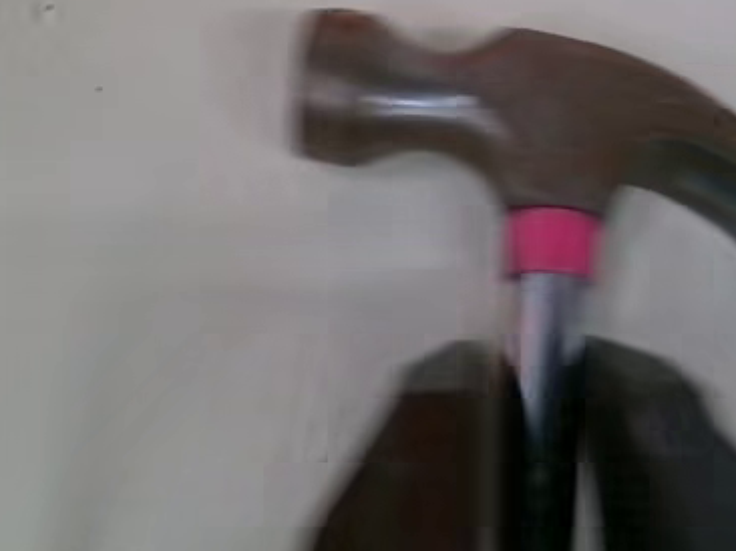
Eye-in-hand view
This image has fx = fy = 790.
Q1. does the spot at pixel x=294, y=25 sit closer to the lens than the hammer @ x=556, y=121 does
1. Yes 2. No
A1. 2

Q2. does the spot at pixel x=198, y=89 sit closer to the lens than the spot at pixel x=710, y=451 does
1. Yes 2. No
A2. 2

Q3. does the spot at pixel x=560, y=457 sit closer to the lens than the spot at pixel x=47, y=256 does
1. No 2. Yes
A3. 2

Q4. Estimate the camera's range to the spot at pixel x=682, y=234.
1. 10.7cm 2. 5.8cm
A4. 1

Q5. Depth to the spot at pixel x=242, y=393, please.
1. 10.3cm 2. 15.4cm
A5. 1

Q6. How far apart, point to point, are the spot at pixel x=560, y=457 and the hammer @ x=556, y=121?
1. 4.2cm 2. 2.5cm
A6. 1

